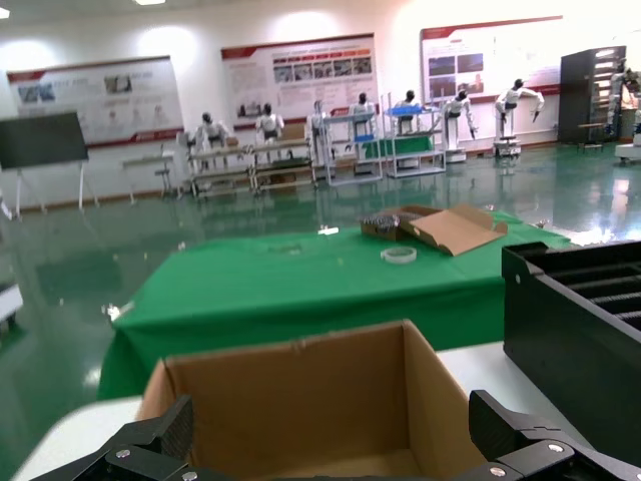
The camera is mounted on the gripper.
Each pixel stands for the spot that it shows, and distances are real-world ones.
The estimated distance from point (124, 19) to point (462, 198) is 20 feet.
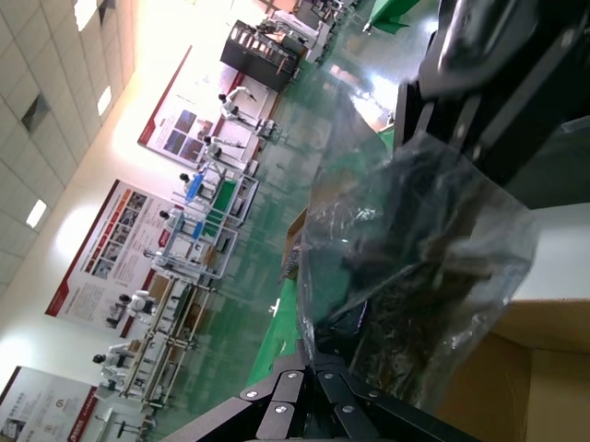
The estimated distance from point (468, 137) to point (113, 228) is 23 feet.
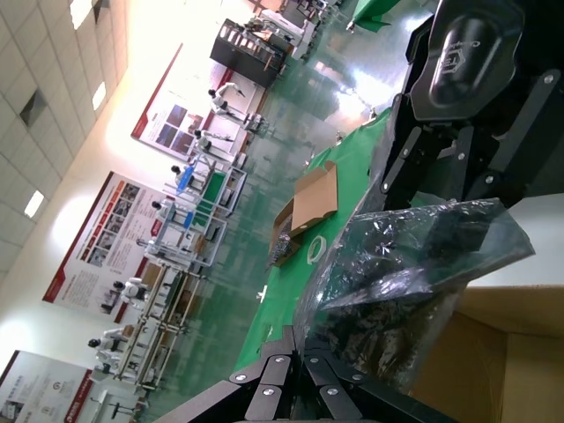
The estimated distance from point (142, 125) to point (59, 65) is 7 feet.
